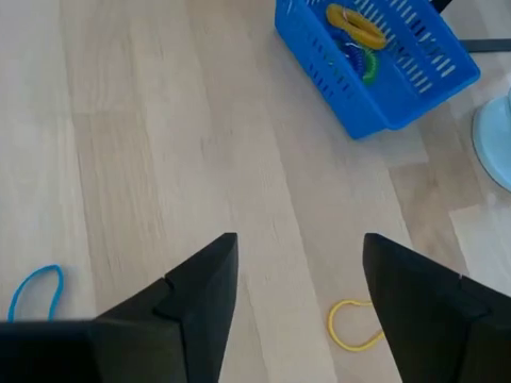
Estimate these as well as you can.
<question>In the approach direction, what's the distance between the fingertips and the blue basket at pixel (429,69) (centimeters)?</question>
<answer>22.8 centimeters</answer>
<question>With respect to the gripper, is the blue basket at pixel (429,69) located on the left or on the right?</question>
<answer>Right</answer>
